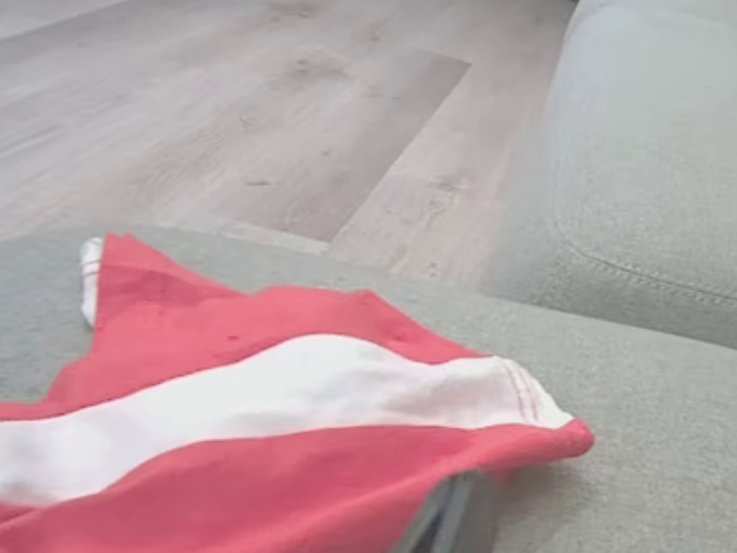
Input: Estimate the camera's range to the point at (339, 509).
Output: Around 24 centimetres.
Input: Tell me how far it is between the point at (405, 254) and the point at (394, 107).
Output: Around 68 centimetres.
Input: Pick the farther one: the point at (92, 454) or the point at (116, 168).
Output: The point at (116, 168).
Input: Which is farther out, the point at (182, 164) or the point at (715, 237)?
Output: The point at (182, 164).
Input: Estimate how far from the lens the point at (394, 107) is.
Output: Around 195 centimetres.
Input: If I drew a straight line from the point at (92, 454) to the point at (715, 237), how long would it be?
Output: Around 47 centimetres.
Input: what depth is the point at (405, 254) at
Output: Around 134 centimetres.
